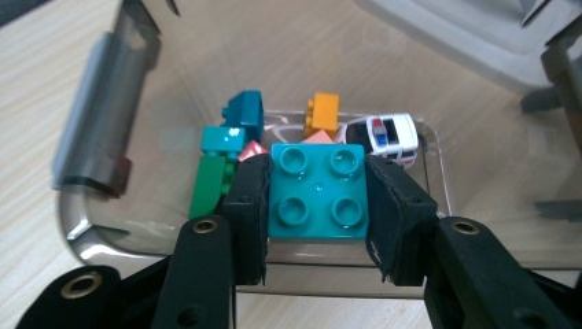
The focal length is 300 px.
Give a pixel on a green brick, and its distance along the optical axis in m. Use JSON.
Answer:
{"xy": [209, 185], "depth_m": 0.209}

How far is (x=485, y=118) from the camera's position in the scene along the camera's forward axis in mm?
275

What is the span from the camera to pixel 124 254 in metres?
0.10

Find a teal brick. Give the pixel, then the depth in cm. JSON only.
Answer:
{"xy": [316, 192], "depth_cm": 10.4}

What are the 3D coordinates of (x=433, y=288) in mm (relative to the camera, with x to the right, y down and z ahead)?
(34, 30, 72)

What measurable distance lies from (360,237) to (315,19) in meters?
0.28

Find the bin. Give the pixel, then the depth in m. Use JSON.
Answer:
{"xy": [96, 137], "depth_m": 0.124}

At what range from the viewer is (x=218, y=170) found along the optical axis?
0.21m

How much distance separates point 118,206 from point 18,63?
27.9cm

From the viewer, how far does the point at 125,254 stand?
10.2 cm

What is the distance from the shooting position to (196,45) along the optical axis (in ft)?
0.98

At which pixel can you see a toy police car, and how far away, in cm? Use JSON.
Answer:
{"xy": [387, 137], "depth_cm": 21.7}

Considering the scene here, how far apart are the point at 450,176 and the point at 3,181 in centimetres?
37.6

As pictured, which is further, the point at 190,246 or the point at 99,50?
the point at 99,50

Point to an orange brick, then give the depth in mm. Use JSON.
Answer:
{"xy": [323, 113], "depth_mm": 233}

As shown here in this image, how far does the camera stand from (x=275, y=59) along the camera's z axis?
29.6 centimetres

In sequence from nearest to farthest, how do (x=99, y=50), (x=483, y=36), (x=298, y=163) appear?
1. (x=298, y=163)
2. (x=99, y=50)
3. (x=483, y=36)

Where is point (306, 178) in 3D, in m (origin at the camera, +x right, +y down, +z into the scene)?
(0.006, 0.005, 0.107)

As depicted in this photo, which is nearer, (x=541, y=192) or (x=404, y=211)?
(x=404, y=211)

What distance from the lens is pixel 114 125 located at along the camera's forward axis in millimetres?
132

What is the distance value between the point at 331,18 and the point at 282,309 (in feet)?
0.93

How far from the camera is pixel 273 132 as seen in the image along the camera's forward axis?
0.26 m
